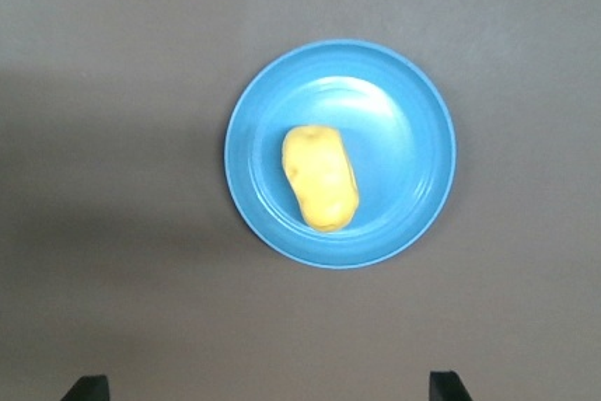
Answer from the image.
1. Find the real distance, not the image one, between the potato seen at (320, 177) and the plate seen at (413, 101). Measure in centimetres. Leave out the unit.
10.3
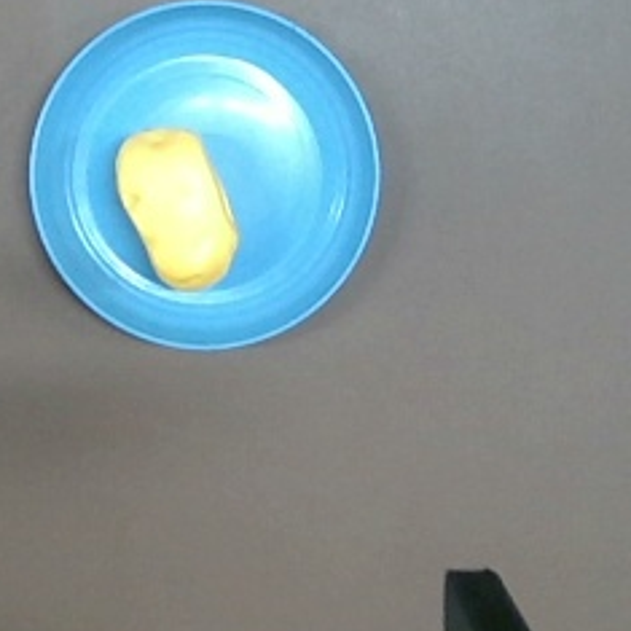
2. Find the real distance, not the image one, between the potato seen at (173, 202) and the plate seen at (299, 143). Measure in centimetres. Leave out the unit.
8.5
